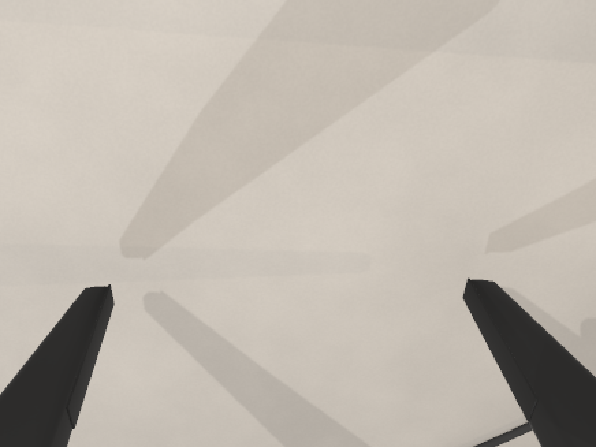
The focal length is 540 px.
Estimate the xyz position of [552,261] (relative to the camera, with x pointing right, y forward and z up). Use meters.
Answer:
(0.079, 0.176, -0.012)

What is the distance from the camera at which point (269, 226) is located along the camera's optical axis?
16.0 centimetres

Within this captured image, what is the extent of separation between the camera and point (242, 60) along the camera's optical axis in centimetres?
13.4

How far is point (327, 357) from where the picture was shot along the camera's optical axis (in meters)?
0.19

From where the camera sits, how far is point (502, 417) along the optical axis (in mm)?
214

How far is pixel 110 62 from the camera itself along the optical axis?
131 mm

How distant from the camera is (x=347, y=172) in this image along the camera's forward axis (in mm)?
153

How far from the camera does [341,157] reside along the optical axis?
0.15 m

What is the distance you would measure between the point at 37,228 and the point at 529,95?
14.3 centimetres

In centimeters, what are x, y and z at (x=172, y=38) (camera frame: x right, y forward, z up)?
(-3.1, 13.0, 4.5)

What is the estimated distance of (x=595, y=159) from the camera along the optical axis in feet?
0.52

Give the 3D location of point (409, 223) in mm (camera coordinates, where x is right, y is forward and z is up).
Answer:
(33, 164, 0)

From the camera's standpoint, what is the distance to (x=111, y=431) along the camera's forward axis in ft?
0.67
